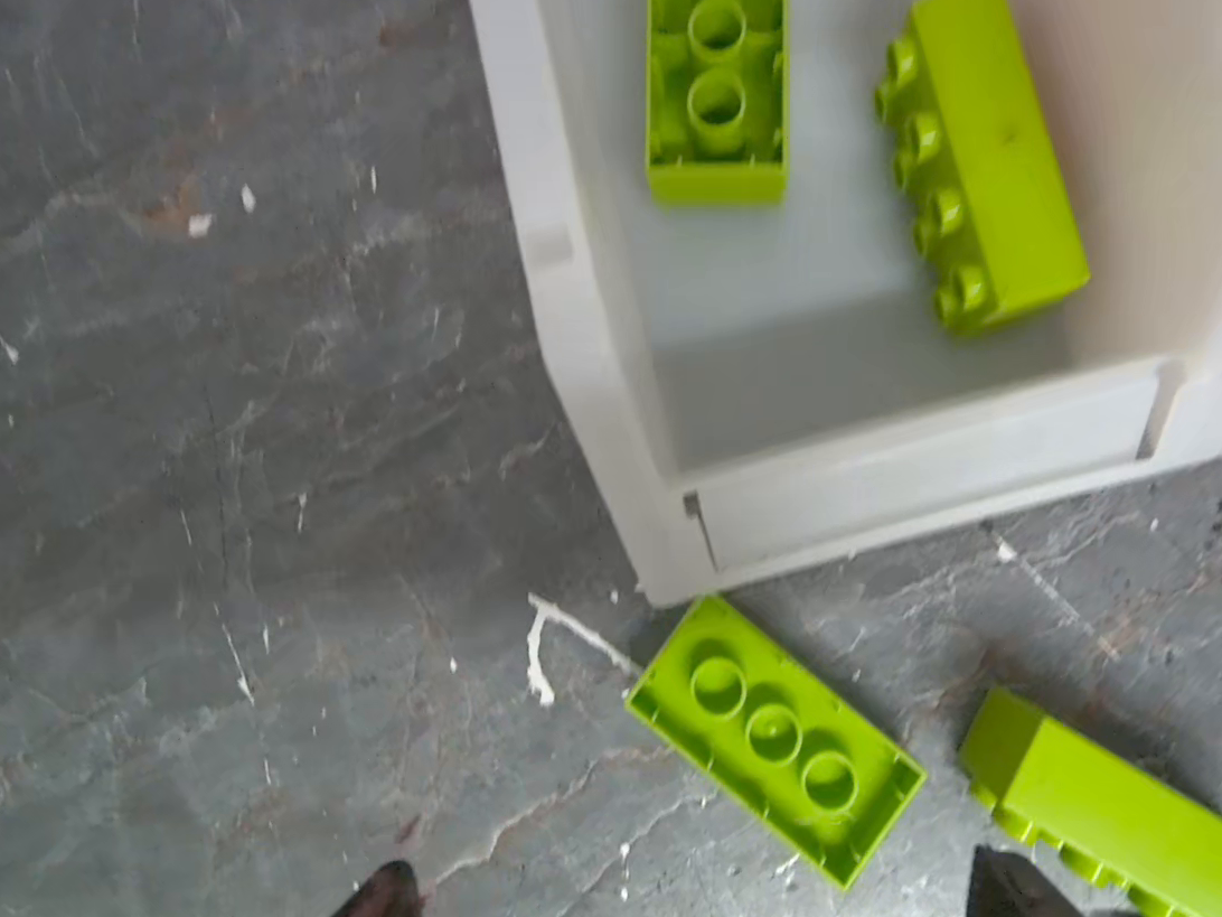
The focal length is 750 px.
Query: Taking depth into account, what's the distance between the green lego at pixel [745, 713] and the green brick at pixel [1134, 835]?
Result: 8.1 cm
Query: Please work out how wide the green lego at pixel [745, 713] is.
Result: 3.2 cm
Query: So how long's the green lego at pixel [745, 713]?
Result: 6.4 cm
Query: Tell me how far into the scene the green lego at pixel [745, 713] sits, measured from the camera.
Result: 17.3 cm
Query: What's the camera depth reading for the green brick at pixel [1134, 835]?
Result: 15.0 cm
